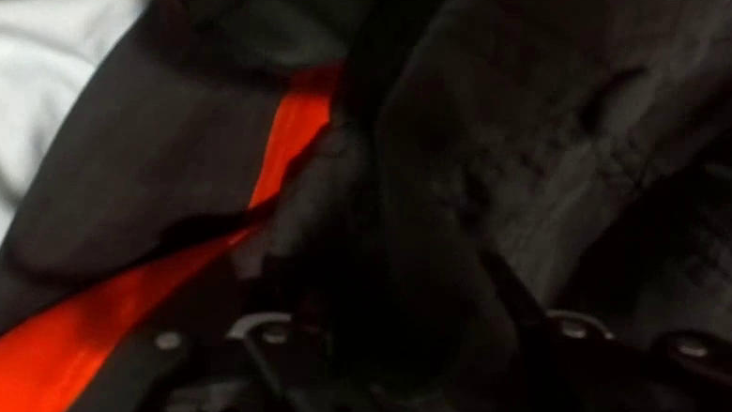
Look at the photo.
Point 167,9 lies at roughly 17 centimetres from the camera.
Point 290,335 lies at roughly 12 centimetres from the camera.
Point 567,6 lies at roughly 16 centimetres from the camera.
